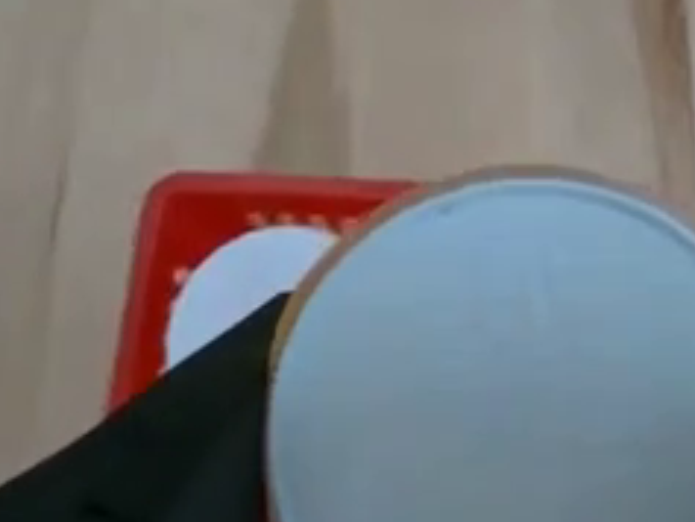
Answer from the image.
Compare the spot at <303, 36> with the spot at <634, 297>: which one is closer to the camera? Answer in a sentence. Of the spot at <634, 297> and the spot at <303, 36>, the one nearer the lens is the spot at <634, 297>.
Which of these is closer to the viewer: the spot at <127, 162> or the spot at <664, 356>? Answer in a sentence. Of the two, the spot at <127, 162> and the spot at <664, 356>, the one nearest the camera is the spot at <664, 356>.
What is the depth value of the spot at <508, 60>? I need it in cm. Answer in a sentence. In this image, the depth of the spot at <508, 60> is roughly 25.7cm.
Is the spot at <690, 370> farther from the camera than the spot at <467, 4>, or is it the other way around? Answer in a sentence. Of the spot at <690, 370> and the spot at <467, 4>, the one farther from the camera is the spot at <467, 4>.
